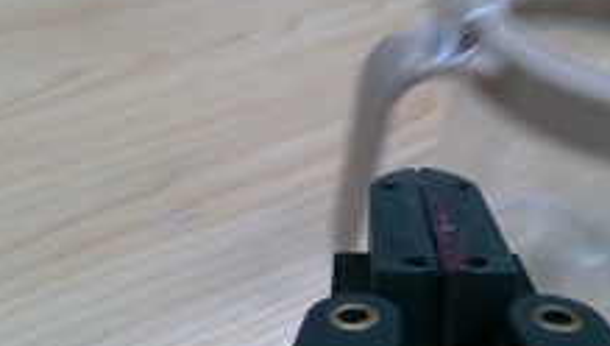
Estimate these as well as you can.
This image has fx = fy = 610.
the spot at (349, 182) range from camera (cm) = 16.5
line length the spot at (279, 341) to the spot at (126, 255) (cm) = 6.1
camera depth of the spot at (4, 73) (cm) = 28.7
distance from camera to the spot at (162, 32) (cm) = 32.7
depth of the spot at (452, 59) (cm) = 13.6
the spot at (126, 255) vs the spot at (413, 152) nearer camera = spot at (126, 255)
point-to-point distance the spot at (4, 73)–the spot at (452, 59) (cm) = 22.7
